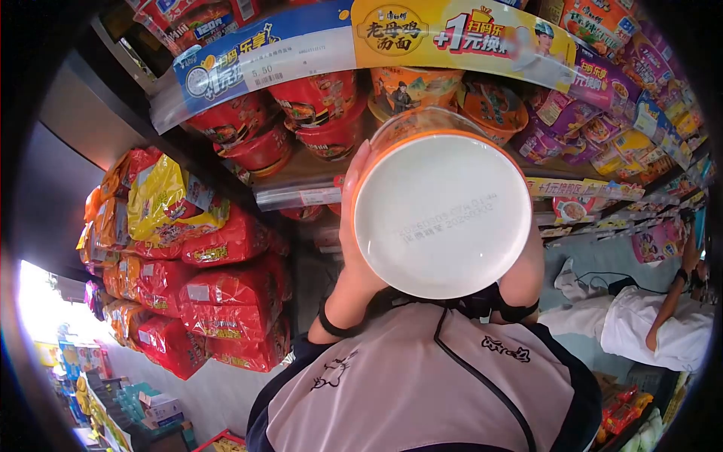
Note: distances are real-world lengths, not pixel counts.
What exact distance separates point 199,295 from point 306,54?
1.455 feet

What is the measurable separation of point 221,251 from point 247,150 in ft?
0.695

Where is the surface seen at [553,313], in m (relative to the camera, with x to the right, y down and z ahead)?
(0.993, 0.419, 0.920)

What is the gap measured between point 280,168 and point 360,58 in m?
0.304

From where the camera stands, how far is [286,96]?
237mm

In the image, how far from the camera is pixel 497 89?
0.980 ft

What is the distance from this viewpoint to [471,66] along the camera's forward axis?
138 millimetres

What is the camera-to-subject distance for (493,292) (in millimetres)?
308

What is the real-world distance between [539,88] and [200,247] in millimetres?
702

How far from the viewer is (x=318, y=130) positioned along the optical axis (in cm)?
28.7

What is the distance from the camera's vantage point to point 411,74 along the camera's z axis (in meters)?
0.190

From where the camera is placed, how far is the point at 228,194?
36.0 centimetres

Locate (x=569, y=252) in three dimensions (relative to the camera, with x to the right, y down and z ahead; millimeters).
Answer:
(1463, 116, 1243)

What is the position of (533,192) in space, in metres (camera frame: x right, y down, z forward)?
(0.326, -0.088, 0.378)

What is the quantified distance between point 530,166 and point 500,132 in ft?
0.470

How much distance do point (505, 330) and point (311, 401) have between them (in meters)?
0.242

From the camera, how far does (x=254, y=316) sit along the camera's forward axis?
0.365 metres

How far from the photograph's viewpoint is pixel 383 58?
0.139m

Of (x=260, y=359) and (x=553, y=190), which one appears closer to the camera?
(x=553, y=190)
